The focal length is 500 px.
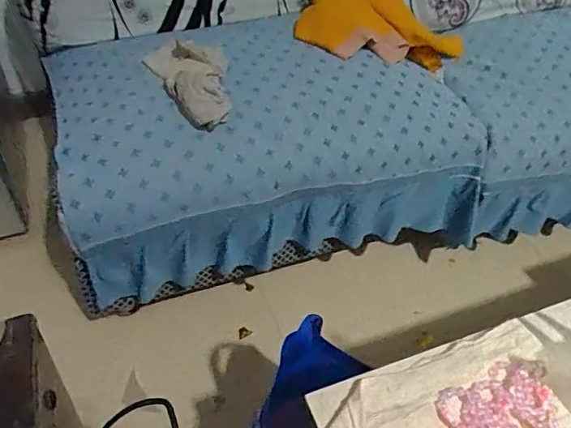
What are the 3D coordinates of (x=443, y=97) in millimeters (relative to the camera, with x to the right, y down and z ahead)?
(372, -274, 1181)

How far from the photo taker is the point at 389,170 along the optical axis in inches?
42.71

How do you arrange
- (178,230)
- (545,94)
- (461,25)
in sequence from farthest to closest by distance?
(461,25)
(545,94)
(178,230)

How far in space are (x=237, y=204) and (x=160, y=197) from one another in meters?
0.153

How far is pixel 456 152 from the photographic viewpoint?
1123 mm

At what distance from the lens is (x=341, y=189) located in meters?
1.080

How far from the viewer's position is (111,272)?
1.014 m

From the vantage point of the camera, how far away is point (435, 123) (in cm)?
112.2

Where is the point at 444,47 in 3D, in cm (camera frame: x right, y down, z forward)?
(41.8, -43.7, 131.3)

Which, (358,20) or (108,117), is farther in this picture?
(358,20)

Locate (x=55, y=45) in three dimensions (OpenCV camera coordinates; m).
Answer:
(-0.559, -0.409, 1.218)

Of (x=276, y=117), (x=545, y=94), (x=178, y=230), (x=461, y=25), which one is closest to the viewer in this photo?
(x=178, y=230)

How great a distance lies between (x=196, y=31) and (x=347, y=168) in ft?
1.829

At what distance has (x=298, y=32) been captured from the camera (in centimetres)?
125.4

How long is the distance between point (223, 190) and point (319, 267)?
1.573ft

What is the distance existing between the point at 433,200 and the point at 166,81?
65.4 centimetres

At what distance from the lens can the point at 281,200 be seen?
1.023 metres

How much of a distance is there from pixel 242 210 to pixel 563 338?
1.960 feet

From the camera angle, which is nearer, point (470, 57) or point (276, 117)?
point (276, 117)

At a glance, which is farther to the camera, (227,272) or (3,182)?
(3,182)

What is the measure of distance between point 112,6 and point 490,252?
1.203 meters

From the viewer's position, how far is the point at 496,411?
1.776ft

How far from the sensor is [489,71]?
127.0 centimetres
